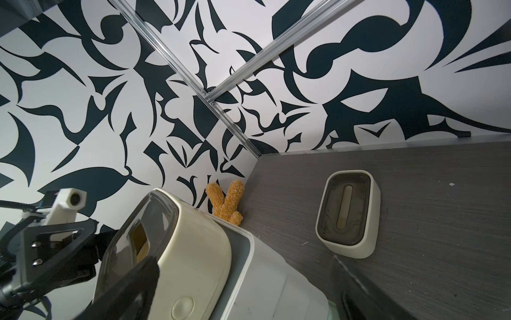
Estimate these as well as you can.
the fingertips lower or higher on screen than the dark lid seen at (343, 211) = lower
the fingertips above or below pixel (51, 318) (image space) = above
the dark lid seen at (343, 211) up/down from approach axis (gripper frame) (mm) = down 216
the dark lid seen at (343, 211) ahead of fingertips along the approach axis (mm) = 288
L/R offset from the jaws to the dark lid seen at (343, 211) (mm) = right 241
